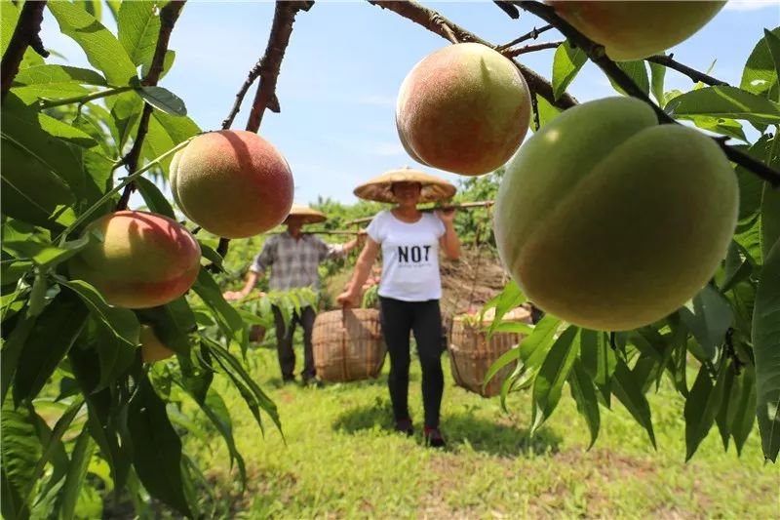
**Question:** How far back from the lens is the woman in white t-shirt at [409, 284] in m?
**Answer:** 4.33

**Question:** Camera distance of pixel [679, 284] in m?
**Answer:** 1.60

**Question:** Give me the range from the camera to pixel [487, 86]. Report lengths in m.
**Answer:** 1.79

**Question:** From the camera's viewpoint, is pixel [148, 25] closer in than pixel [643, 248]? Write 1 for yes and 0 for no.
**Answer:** 0

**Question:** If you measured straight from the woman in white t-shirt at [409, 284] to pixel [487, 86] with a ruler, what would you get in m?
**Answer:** 2.59

